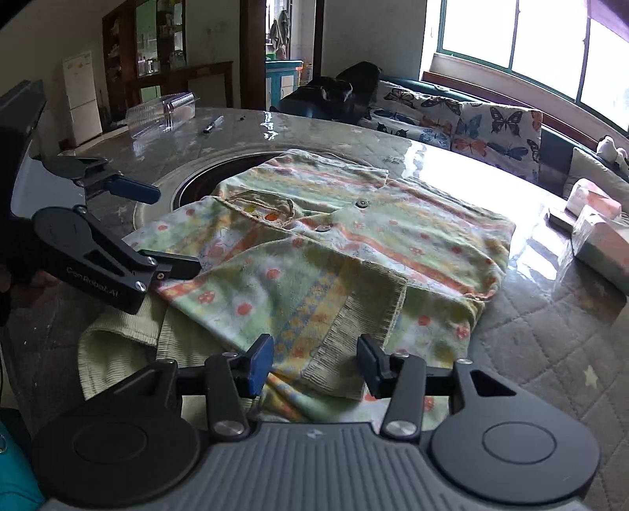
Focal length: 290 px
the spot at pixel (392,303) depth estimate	18.7 cm
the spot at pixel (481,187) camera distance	38.7 cm
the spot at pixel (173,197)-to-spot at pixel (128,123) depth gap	16.8 cm
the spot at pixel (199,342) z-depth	16.3 cm
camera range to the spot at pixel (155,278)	17.7 cm
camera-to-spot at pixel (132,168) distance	40.4 cm
